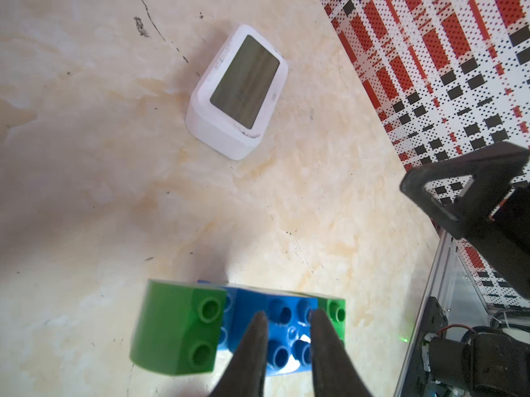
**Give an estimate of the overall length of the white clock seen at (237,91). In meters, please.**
0.139 meters

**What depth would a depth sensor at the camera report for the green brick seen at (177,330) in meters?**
0.093 meters

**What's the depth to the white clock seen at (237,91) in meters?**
0.229 meters

